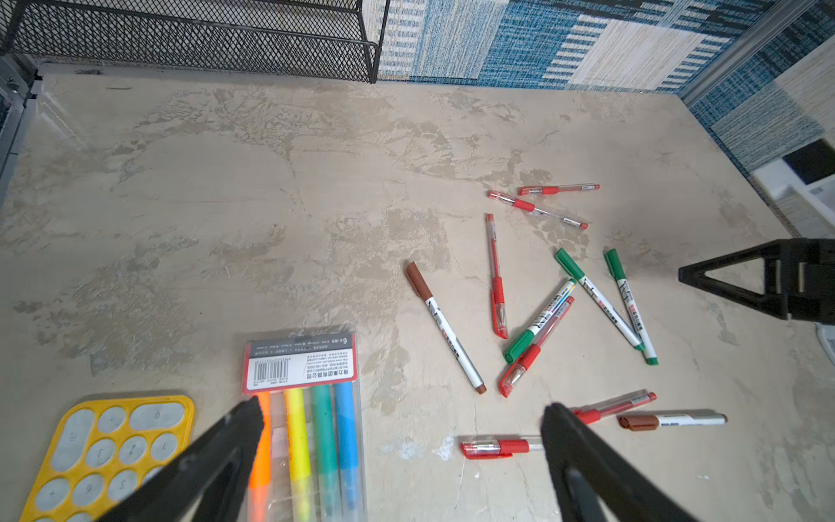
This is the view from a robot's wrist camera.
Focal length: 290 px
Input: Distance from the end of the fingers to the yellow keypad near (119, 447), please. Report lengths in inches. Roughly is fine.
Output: 10 inches
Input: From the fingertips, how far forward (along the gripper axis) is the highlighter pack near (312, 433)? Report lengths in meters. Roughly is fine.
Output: 0.09 meters
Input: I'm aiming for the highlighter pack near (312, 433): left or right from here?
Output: left
